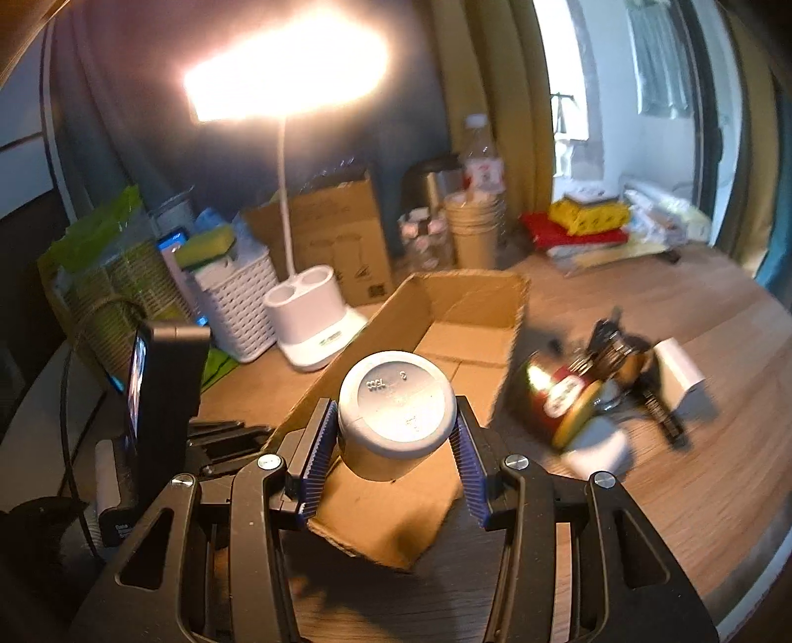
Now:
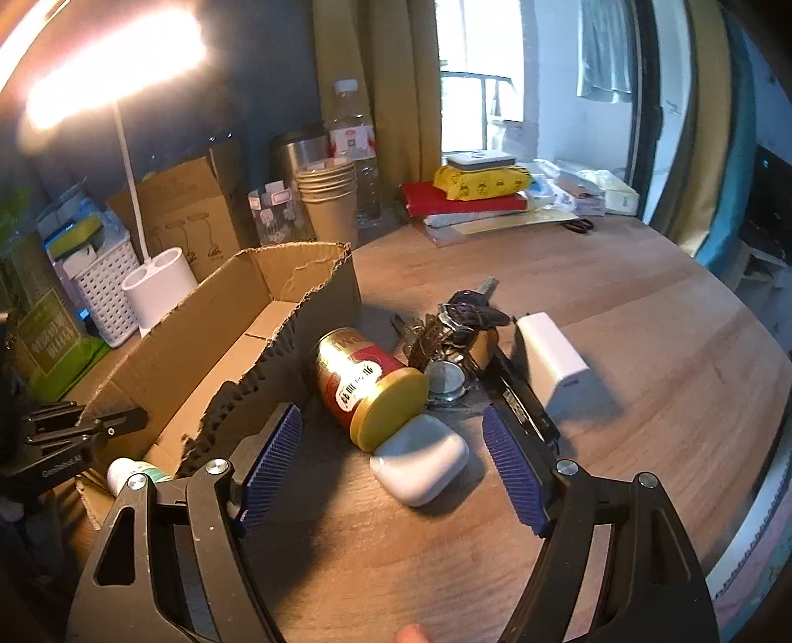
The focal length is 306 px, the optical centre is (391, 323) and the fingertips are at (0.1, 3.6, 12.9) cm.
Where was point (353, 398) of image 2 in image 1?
[562, 407]
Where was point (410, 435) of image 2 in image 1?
[589, 433]
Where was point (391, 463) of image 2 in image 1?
[581, 455]
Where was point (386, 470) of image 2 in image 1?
[578, 460]
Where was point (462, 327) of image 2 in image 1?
[631, 352]
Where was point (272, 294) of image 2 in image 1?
[434, 315]
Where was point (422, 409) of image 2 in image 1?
[593, 414]
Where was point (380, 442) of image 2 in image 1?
[569, 440]
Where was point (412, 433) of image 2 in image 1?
[590, 432]
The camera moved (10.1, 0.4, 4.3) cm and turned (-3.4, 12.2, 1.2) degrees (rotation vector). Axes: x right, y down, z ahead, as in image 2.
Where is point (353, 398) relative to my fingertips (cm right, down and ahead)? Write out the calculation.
Same point in image 1: (562, 407)
Lens distortion: too large to triangulate
Depth ≈ 15.8 cm
Right of the camera = (x − centre x) × depth / focal length = (353 − 391) × 15.8 / 306 = -2.0 cm
Down from the camera = (y − centre y) × depth / focal length = (398 − 323) × 15.8 / 306 = 3.9 cm
Offset = (right, down, depth) − fingertips = (-2.0, 3.9, 15.8) − (0.1, 3.6, 12.9) = (-2.1, 0.3, 2.9) cm
Between the fingers? no
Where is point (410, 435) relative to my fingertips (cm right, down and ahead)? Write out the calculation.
Same point in image 1: (589, 433)
Lens distortion: too large to triangulate
Depth ≈ 16.7 cm
Right of the camera ≈ 1.1 cm
Down from the camera ≈ 6.4 cm
Offset = (right, down, depth) − fingertips = (1.1, 6.4, 16.7) − (0.1, 3.6, 12.9) = (1.0, 2.8, 3.8) cm
Between the fingers? no
